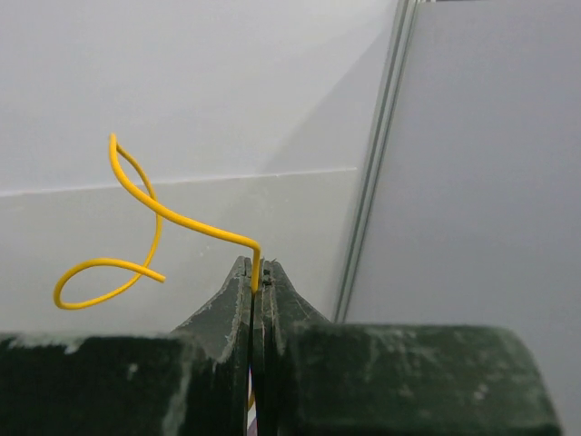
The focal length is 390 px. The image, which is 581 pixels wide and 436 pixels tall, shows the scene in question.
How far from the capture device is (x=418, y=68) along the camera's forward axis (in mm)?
844

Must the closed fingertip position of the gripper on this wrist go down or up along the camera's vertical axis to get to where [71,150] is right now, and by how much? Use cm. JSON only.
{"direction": "up", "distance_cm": 9.6}

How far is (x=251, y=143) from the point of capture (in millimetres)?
639

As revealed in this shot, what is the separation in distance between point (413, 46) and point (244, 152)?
1.544 ft

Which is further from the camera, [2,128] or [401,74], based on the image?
[401,74]

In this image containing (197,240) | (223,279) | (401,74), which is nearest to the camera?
(197,240)

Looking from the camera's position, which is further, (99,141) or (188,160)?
(188,160)

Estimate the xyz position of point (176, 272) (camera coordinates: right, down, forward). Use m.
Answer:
(-0.177, 0.085, 0.598)

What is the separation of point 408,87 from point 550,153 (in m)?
0.303

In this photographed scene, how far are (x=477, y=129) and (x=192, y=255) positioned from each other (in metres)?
0.594

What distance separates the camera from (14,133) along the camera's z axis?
38.2 cm

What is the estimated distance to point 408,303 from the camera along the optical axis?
922mm

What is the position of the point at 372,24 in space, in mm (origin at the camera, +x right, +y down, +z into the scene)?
(162, -384, 789)

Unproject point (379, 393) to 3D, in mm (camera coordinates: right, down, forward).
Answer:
(7, 14, 31)

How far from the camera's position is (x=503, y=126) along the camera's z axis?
75.6 cm

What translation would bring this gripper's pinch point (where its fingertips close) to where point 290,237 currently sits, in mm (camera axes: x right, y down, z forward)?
(10, 21, 644)

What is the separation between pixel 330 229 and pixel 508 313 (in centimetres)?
39.0

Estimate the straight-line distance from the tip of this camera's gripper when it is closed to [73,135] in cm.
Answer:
37.8

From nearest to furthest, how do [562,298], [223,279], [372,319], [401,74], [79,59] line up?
[79,59]
[223,279]
[562,298]
[401,74]
[372,319]

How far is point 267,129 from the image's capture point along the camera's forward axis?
0.656 metres

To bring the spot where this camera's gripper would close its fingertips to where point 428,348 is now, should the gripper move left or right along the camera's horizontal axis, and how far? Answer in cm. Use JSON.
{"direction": "right", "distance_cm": 2.4}

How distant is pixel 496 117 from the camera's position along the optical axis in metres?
0.761

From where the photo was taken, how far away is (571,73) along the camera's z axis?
68.1cm

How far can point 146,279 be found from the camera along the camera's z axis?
56.0 centimetres

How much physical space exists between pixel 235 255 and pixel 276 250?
0.106 m

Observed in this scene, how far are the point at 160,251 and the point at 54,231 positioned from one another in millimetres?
155
